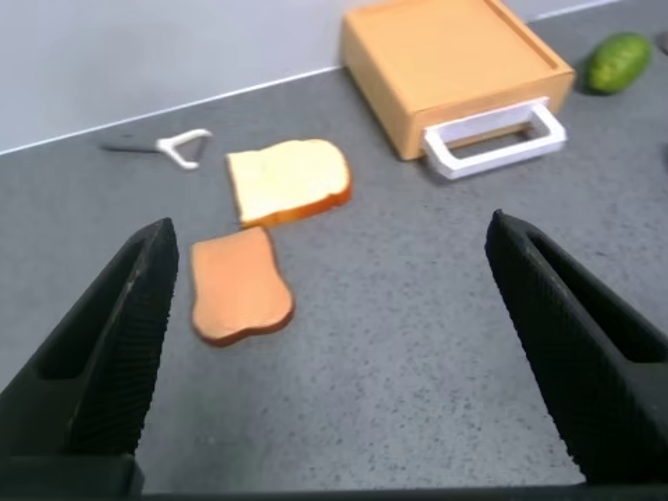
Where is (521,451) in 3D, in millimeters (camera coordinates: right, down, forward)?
(150, 162, 374)

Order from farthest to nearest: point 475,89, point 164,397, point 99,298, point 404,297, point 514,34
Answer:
point 514,34, point 475,89, point 404,297, point 164,397, point 99,298

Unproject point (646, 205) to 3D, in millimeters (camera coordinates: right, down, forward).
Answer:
(334, -49, 508)

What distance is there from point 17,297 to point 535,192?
0.57 metres

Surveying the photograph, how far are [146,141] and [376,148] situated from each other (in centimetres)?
29.5

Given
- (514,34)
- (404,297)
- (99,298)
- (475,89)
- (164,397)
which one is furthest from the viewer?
(514,34)

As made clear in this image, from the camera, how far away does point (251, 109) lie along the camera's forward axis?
0.60 m

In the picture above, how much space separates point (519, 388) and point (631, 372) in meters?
0.36

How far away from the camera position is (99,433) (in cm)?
7.1

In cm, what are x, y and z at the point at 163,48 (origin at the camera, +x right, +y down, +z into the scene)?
(-21.1, -25.1, 53.6)

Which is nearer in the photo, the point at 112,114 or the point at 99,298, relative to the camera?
the point at 99,298

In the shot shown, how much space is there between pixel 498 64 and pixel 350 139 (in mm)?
187

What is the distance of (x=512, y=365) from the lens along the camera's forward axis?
1.353ft

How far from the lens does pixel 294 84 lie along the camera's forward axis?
627mm

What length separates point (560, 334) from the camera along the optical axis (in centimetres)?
9.3

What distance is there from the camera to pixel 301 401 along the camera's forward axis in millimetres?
392

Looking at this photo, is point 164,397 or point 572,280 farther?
point 164,397

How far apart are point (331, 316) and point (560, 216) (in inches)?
10.66

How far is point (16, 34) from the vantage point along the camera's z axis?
1.521 ft

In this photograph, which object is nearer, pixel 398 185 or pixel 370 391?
pixel 370 391

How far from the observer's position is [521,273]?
10.8 centimetres

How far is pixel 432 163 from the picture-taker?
543 millimetres

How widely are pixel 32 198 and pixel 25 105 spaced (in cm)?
11.9
